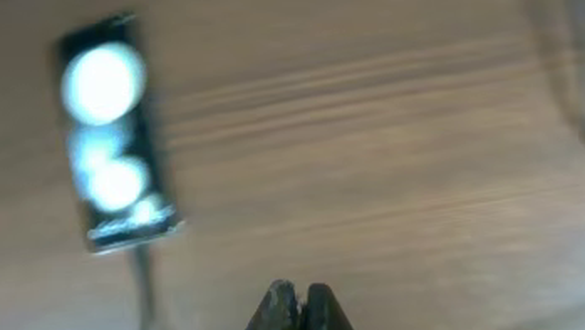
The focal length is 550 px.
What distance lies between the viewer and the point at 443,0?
345 mm

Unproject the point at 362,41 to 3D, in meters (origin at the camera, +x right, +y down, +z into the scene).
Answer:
(0.047, -0.083, 0.359)

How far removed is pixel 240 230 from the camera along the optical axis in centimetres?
38.0

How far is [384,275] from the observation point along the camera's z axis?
35.6cm

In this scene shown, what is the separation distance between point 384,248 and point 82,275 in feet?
0.73

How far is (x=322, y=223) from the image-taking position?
36.6cm

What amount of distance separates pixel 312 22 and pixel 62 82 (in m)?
0.20

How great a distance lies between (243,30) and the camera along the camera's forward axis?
38.0 cm

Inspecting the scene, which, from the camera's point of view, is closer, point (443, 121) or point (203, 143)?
point (443, 121)

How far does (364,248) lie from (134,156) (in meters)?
0.17

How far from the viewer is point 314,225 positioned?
367 millimetres

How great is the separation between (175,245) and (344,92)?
0.16 m

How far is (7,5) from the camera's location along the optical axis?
43.3 cm

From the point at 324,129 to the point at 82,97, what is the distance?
0.606 ft

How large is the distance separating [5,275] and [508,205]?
0.37m

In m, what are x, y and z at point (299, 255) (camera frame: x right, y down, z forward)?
(0.005, 0.059, 0.370)

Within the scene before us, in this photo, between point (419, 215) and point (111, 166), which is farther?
point (111, 166)

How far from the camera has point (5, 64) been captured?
17.02 inches

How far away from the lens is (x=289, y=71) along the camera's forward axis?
0.37 m

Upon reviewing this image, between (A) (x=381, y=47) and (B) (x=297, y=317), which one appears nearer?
(B) (x=297, y=317)

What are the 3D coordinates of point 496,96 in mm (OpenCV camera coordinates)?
(129, -43, 337)

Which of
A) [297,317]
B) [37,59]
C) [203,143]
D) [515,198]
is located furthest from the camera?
[37,59]

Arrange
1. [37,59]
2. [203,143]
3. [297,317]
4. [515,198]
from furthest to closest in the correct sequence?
[37,59] > [203,143] > [515,198] > [297,317]
